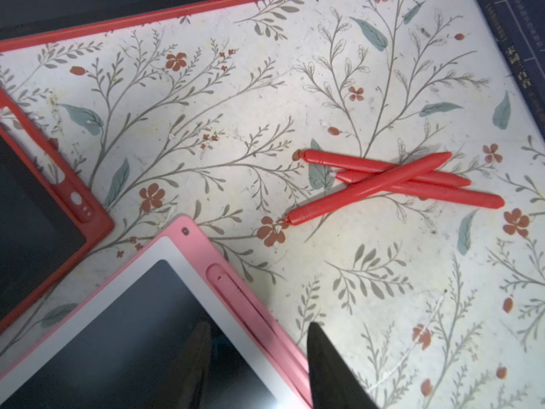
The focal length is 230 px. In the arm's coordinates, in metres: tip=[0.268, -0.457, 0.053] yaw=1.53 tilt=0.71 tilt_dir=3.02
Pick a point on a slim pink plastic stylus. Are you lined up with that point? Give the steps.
Slim pink plastic stylus: at (245, 304)
Spot straight below the gripper: (252, 316)
Error right in the picture ≈ -0.004 m
Error up in the picture ≈ 0.006 m
Picture right, in the arm's axes = (cos(yaw), sin(yaw)) = (cos(1.53), sin(1.53)) = (0.041, 0.999)
Picture up, in the arm's axes = (-sin(yaw), cos(yaw)) = (-0.999, 0.041)
Move = error right * picture right + error up * picture up = -0.004 * (0.041, 0.999) + 0.006 * (-0.999, 0.041) = (-0.006, -0.004) m
Target = tip + move = (0.268, -0.457) + (-0.006, -0.004) = (0.262, -0.461) m
Length of the move = sqrt((-0.006)^2 + (-0.004)^2) = 0.007 m
Lined up (within 0.02 m)? 0.007 < 0.02, so yes
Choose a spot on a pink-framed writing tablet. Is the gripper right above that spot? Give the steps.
Pink-framed writing tablet: at (175, 229)
Spot straight below the gripper: (252, 316)
Error right in the picture ≈ -0.044 m
Error up in the picture ≈ 0.044 m
Picture right, in the arm's axes = (cos(yaw), sin(yaw)) = (cos(1.53), sin(1.53)) = (0.041, 0.999)
Picture up, in the arm's axes = (-sin(yaw), cos(yaw)) = (-0.999, 0.041)
Move = error right * picture right + error up * picture up = -0.044 * (0.041, 0.999) + 0.044 * (-0.999, 0.041) = (-0.046, -0.042) m
Target = tip + move = (0.268, -0.457) + (-0.046, -0.042) = (0.222, -0.499) m
Length of the move = sqrt((-0.046)^2 + (-0.042)^2) = 0.062 m
Lined up (within 0.02 m)? 0.062 >= 0.02, so no
